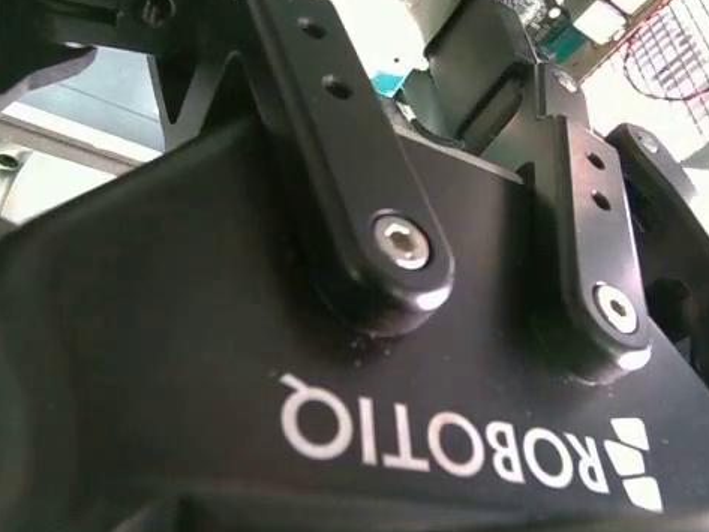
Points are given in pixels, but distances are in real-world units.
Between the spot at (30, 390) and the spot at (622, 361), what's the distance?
75 mm.

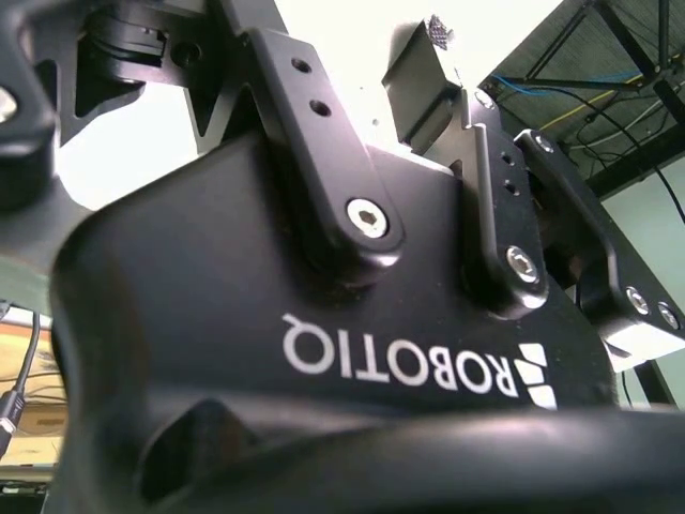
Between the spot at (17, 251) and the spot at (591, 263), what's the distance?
134 mm.

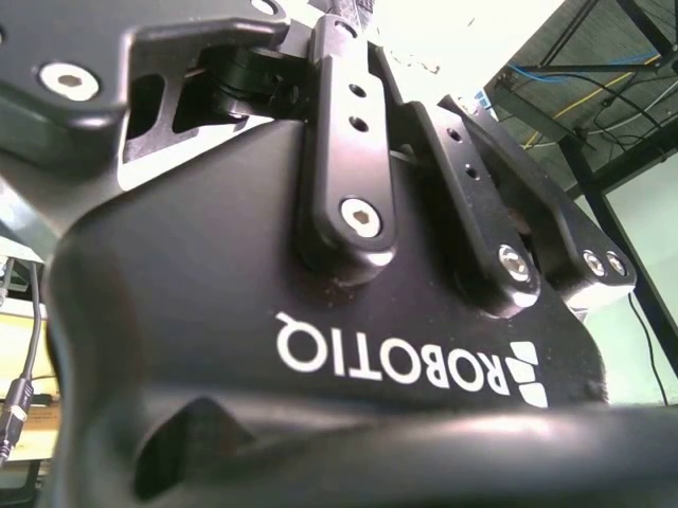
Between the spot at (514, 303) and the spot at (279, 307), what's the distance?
46 mm.

